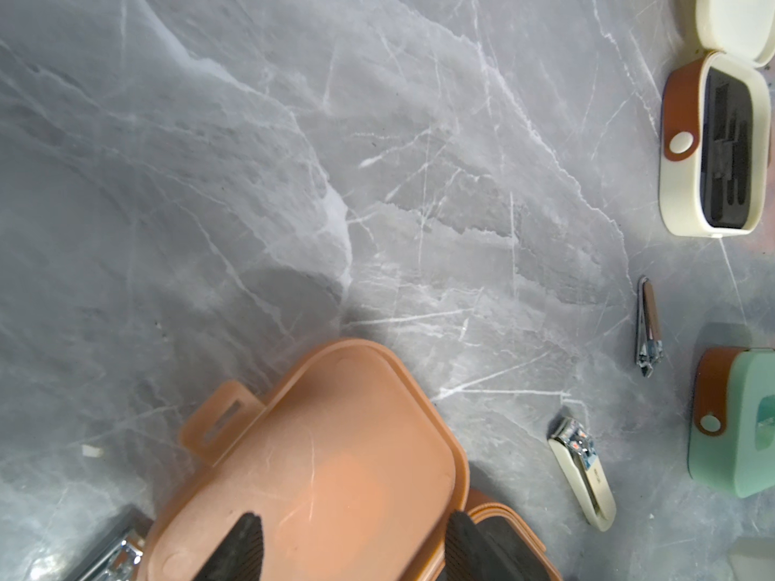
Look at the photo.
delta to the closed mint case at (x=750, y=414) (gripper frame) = 29.8cm to the right, then 9.2cm down, then 15.4cm forward.
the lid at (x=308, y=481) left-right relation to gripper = Left.
